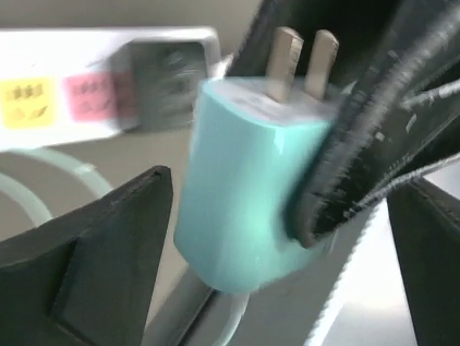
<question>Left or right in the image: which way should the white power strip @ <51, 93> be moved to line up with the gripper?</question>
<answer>right</answer>
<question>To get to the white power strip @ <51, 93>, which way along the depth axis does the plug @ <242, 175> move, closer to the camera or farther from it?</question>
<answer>farther</answer>
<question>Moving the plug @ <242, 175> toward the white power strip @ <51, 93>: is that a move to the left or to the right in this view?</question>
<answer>left</answer>
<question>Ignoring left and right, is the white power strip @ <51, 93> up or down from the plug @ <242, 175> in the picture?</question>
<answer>up</answer>
